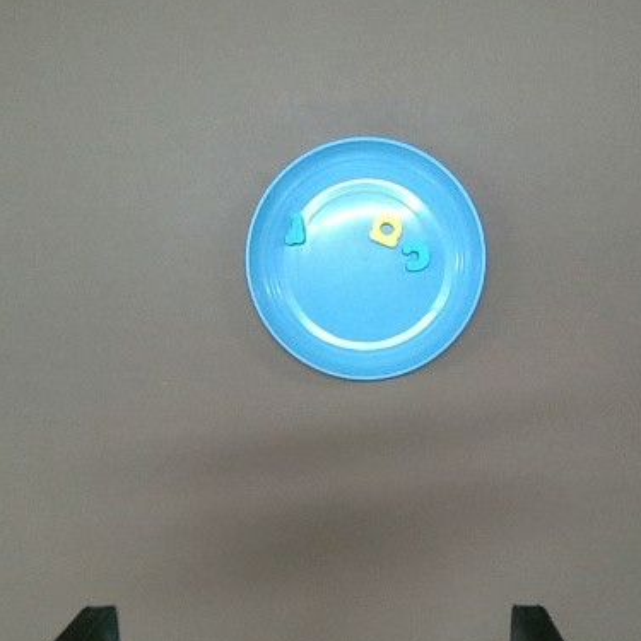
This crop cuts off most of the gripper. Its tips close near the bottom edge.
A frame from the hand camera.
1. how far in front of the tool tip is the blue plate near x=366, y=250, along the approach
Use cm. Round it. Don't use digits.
Forty-one centimetres.
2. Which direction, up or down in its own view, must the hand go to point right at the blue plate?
Up.
